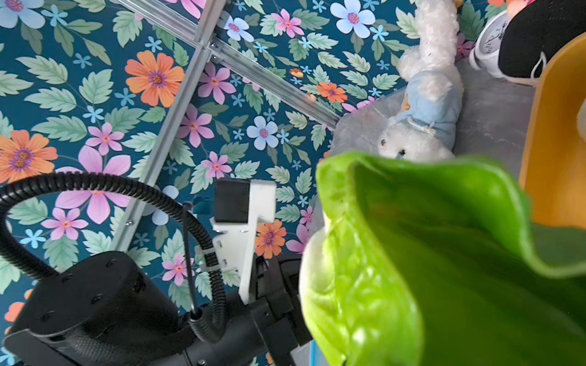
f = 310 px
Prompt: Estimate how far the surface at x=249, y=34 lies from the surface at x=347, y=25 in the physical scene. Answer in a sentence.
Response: distance from the surface at x=347, y=25 to the surface at x=249, y=34 is roughly 25.6 cm

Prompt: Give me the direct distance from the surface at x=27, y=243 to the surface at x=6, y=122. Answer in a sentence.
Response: A straight line from the surface at x=27, y=243 to the surface at x=6, y=122 would be 21.4 cm long.

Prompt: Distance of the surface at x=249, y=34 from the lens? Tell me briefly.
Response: The surface at x=249, y=34 is at a depth of 76.5 cm.

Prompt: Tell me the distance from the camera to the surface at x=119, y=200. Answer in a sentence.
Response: The range from the camera to the surface at x=119, y=200 is 77.4 cm.

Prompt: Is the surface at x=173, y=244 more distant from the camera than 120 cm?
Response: no

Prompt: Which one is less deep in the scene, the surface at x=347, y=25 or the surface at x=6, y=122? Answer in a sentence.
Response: Weighing the surface at x=347, y=25 against the surface at x=6, y=122 for camera distance, the nearer is the surface at x=347, y=25.

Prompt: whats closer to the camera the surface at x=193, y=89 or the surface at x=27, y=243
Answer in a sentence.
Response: The nearer to the camera, of the surface at x=193, y=89 and the surface at x=27, y=243, is the surface at x=27, y=243.

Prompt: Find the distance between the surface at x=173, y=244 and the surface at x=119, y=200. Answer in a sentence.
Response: From the surface at x=173, y=244 to the surface at x=119, y=200 it is 14.1 cm.

